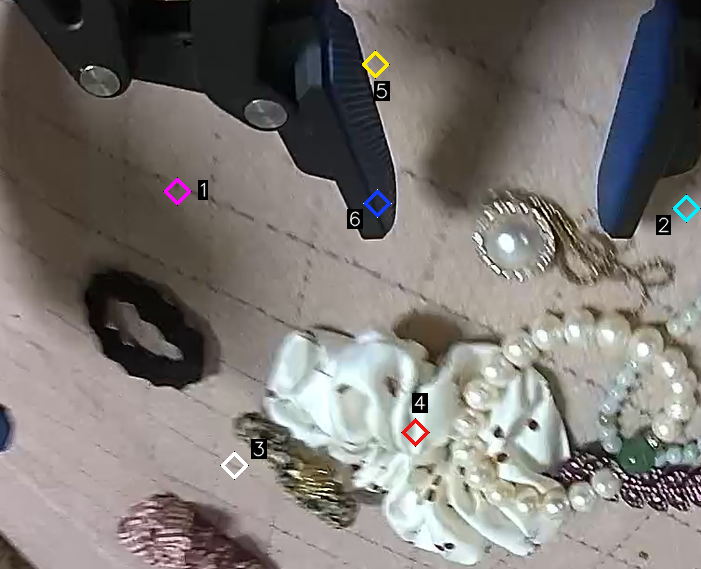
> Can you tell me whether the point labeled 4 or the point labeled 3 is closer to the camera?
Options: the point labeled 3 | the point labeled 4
the point labeled 4
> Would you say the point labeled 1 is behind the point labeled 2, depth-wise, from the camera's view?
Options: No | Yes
Yes
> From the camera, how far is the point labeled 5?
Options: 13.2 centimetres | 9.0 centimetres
13.2 centimetres
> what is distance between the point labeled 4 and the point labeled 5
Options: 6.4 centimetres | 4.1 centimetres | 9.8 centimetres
9.8 centimetres
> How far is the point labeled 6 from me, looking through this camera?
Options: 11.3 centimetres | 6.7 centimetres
11.3 centimetres
